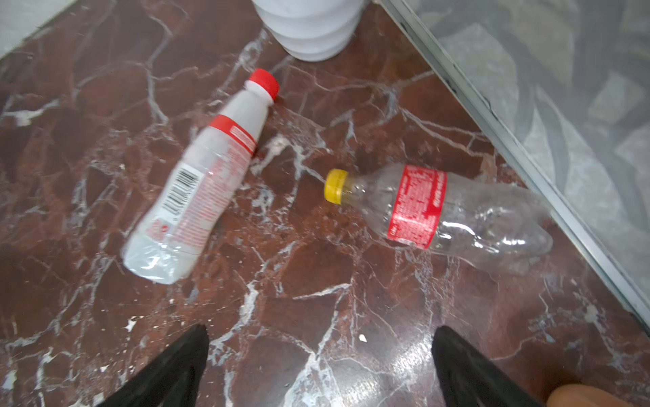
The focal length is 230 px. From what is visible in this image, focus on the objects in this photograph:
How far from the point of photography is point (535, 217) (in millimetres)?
149

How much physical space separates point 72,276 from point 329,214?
0.986ft

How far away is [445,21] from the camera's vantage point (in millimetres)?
254

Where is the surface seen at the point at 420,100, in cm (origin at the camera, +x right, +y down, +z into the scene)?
(10.6, -9.9, 23.3)

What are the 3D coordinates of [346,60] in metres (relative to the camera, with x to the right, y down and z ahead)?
(0.031, -0.146, 0.248)

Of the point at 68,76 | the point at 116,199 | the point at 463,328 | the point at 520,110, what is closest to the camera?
the point at 463,328

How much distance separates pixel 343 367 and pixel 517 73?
31.2cm

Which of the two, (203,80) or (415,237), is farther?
(203,80)

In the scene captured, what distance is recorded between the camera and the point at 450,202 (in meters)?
0.161

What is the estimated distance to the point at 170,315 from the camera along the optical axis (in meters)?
0.239

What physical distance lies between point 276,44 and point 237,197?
16.9 centimetres

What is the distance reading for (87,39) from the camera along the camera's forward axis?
11.78 inches

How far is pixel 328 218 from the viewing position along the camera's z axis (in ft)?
0.754

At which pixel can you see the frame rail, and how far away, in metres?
(457, 75), 0.240 metres

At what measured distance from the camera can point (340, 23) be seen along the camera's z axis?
204 millimetres

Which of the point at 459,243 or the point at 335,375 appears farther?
the point at 335,375

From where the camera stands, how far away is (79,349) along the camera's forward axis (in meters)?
0.248

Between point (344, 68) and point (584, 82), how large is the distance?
0.661ft
